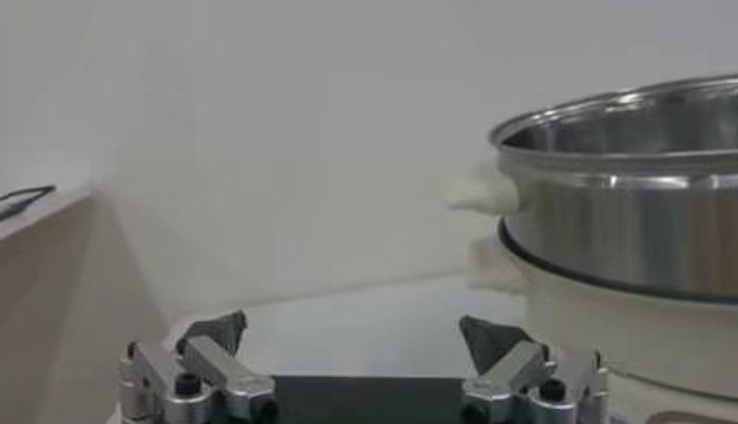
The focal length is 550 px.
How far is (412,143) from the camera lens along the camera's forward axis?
2.244ft

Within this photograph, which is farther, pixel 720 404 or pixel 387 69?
pixel 387 69

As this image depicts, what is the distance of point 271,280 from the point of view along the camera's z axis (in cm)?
73.5

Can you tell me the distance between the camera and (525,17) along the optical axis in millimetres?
644

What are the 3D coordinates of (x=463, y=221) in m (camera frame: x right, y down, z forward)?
(0.117, 0.011, 0.707)

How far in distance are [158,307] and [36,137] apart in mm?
277

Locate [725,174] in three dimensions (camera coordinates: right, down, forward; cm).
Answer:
(15.8, -1.7, 25.4)

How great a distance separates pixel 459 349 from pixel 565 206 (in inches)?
11.17

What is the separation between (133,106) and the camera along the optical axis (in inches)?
26.64

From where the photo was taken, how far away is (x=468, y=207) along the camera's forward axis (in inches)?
14.39

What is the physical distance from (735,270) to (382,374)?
0.345m

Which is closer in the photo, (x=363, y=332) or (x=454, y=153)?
(x=363, y=332)

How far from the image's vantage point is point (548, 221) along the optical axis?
0.323 meters

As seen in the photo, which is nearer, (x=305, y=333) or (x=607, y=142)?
(x=607, y=142)

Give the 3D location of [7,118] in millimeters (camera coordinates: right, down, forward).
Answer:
(-471, -121, 683)

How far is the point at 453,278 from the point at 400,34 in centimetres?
30.5

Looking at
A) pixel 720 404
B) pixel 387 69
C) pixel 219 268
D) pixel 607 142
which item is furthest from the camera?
pixel 219 268

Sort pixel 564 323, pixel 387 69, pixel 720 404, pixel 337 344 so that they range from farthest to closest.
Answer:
pixel 387 69 > pixel 337 344 > pixel 564 323 > pixel 720 404

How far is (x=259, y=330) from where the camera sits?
668mm

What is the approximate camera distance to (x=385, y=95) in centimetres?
66.9

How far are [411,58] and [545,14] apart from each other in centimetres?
16.1

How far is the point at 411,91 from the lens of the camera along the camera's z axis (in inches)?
26.31
